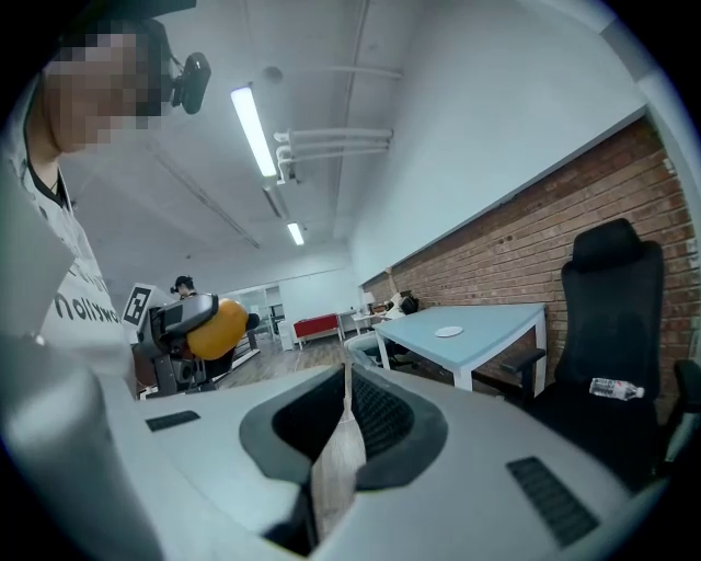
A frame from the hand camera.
Which one's nearer, the spot at (301,273) or the spot at (210,315)?

the spot at (210,315)

Work out how far the spot at (267,319) is from the camera's viewpoint. Give it in m. No need to be exact.

5.0 m

distance from camera to the spot at (362,187)? Give it in m. No need to be exact.

2.9 m

What's the z-distance of the spot at (275,202) from the camera? Give it in m. No need to be exact.

2.3 m

Please give distance of the spot at (301,273) from the spot at (250,340). Give it in m. No need to be exact.

2.6 m

What's the distance to the spot at (250,340) from the camera position? Give it in m. No need to be exact.

4.4 m

distance from camera to the spot at (397,273)? Give it in m. No need to be exact.

2.6 m

